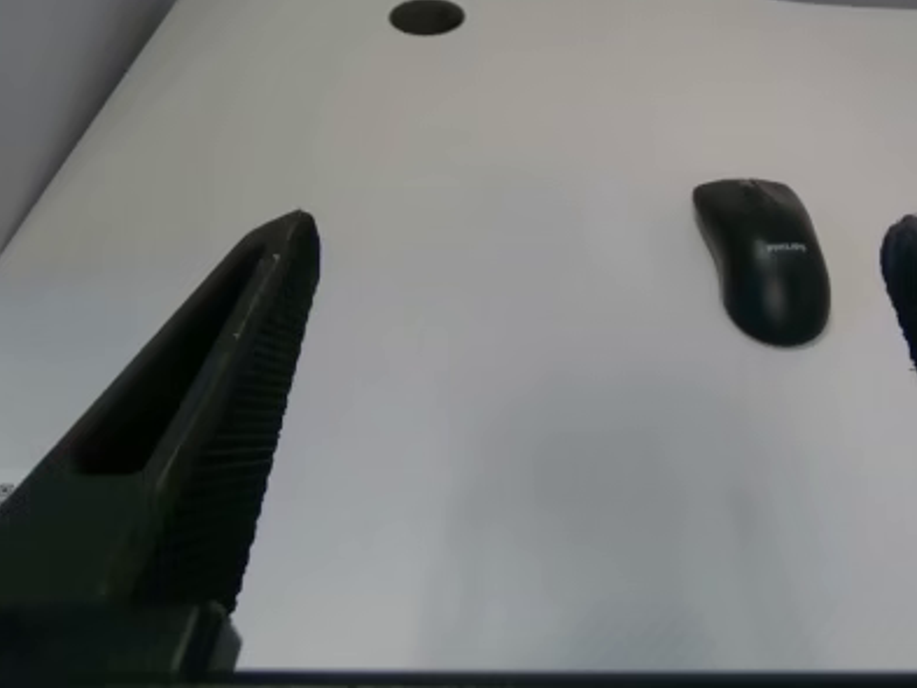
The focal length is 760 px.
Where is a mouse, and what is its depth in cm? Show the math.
Pixel: (761, 257)
Edge pixels: (718, 275), (818, 244)
Span in pixels = √((818 − 718)² + (275 − 244)²) = 105 px
Real span ≈ 5.2 cm
Depth = focal length × real span ÷ span in pixels = 760 × 5.2 ÷ 105 = 37.6 cm
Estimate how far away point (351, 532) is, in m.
0.299
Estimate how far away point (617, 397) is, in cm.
35.1
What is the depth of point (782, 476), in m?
0.326
